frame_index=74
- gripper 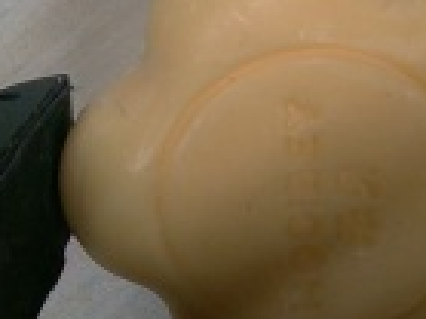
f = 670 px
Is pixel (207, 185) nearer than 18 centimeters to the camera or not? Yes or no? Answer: yes
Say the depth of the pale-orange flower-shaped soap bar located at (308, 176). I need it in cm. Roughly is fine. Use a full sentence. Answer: In camera coordinates, the pale-orange flower-shaped soap bar located at (308, 176) has a depth of 7 centimeters.
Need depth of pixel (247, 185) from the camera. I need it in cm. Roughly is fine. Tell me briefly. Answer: The camera sees pixel (247, 185) at a depth of 7 centimeters.
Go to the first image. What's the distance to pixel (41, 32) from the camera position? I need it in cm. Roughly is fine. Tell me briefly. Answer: The range from the camera to pixel (41, 32) is 11 centimeters.
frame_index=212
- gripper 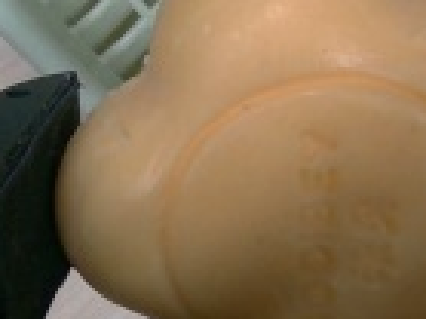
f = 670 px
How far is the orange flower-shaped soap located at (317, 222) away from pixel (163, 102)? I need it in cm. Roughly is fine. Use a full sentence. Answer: As the crow flies, the orange flower-shaped soap located at (317, 222) to pixel (163, 102) is 2 centimeters.
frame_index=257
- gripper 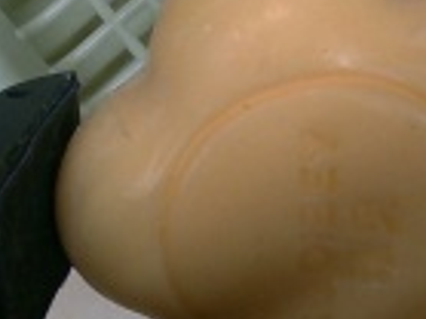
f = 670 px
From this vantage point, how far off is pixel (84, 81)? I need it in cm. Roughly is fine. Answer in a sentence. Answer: The distance between the camera and pixel (84, 81) comes out to 14 centimeters.
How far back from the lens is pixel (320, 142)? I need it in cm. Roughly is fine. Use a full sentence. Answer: From the viewpoint of this photo, pixel (320, 142) is 7 centimeters away.
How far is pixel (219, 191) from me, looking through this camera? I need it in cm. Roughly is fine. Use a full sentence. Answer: Seen from the camera, pixel (219, 191) lies at a depth of 7 centimeters.
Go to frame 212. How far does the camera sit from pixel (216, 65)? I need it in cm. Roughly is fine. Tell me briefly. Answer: Looking through the camera, pixel (216, 65) is about 7 centimeters away.
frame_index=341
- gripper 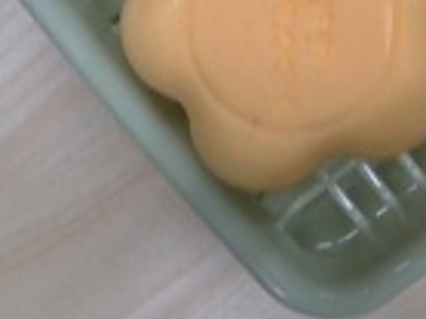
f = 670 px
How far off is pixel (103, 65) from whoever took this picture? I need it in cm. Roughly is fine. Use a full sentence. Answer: Seen from the camera, pixel (103, 65) lies at a depth of 14 centimeters.
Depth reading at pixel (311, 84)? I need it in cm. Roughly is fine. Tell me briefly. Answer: Pixel (311, 84) sits 12 centimeters from the camera.
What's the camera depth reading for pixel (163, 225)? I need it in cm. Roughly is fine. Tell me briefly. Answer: Pixel (163, 225) appears at a camera distance of 18 centimeters.
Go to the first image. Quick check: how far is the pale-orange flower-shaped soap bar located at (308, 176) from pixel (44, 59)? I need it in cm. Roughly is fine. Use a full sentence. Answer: The actual distance between the pale-orange flower-shaped soap bar located at (308, 176) and pixel (44, 59) is close to 6 centimeters.
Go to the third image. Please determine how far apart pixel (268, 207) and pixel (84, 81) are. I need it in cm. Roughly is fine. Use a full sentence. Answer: A straight line from pixel (268, 207) to pixel (84, 81) would be 8 centimeters long.
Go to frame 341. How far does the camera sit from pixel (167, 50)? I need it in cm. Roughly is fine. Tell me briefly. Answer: The distance from the camera to pixel (167, 50) is 12 centimeters.
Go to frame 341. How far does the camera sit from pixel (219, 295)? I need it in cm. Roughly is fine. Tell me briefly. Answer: The camera sees pixel (219, 295) at a depth of 19 centimeters.
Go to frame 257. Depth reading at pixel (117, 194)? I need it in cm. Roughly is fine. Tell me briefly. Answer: From the lens, pixel (117, 194) is about 8 centimeters away.
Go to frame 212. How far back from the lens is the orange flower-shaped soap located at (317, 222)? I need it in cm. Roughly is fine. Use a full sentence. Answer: The image puts the orange flower-shaped soap located at (317, 222) at a depth of 8 centimeters.
